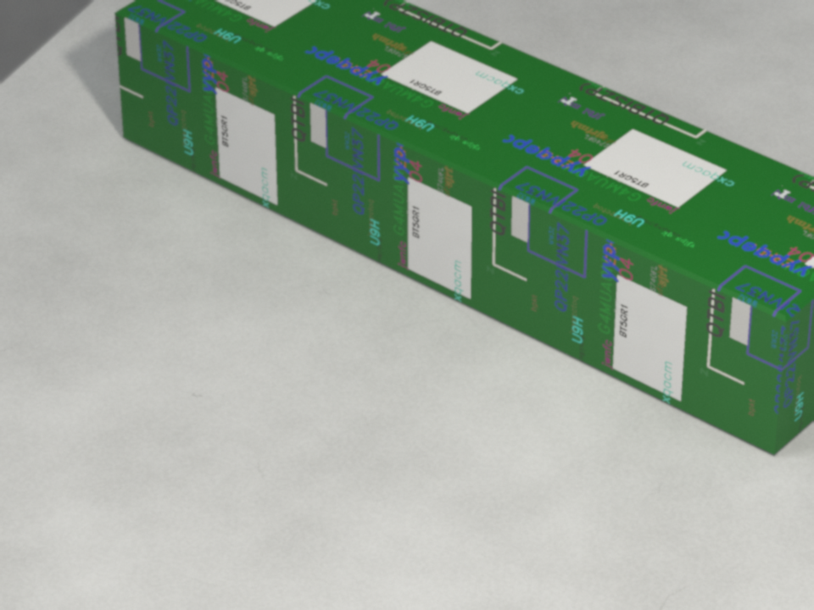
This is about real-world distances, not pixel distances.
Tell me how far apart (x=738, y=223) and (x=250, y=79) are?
119mm

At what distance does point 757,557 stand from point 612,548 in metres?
0.029

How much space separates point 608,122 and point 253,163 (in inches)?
3.33

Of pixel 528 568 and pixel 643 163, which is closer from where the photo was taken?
pixel 528 568

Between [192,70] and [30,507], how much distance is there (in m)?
0.124

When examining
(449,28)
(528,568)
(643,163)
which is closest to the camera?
(528,568)

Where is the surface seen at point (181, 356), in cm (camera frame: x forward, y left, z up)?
(67.2, 4.8, -1.1)

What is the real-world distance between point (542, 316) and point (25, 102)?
154 millimetres

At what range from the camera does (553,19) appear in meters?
0.781

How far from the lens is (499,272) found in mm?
673

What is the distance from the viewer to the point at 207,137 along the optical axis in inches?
28.23

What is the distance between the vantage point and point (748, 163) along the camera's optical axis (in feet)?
2.186

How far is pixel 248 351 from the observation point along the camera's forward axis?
674 millimetres

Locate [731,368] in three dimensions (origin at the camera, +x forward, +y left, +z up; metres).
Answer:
(0.640, -0.066, -0.013)

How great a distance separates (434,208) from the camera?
2.221ft

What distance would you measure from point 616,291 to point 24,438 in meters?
0.127

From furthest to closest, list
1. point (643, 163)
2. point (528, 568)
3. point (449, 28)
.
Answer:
point (449, 28)
point (643, 163)
point (528, 568)

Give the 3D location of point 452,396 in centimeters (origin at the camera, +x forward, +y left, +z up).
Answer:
(66.1, -1.0, -1.9)

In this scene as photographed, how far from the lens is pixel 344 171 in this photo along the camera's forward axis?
691 mm

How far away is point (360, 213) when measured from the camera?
0.694 metres

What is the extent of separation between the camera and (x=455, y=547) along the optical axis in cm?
62.3

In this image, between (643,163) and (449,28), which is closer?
(643,163)

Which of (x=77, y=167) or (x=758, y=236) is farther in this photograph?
(x=77, y=167)
